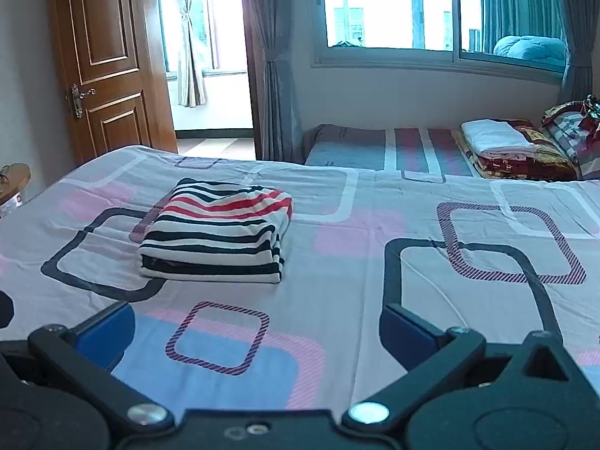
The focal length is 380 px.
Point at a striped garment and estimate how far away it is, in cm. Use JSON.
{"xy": [214, 231], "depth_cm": 61.5}
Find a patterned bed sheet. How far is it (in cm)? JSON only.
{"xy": [503, 258], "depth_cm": 53.9}
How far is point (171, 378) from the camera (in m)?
0.410
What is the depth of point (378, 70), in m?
2.058
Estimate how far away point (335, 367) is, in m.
0.411
